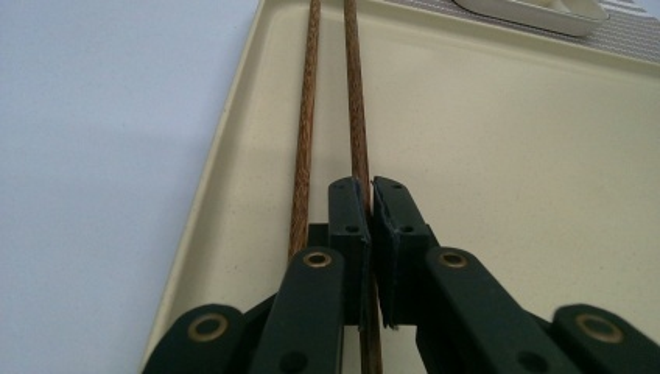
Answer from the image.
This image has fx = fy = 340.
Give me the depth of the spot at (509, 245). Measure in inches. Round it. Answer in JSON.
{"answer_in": 5}
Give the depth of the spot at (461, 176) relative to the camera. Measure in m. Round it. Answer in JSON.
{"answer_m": 0.16}
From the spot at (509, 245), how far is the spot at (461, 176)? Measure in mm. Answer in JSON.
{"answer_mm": 37}
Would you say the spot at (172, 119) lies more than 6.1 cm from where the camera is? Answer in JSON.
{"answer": true}
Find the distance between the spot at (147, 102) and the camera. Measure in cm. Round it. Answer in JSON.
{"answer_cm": 15}
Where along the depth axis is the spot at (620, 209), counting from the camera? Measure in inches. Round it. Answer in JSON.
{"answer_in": 7}
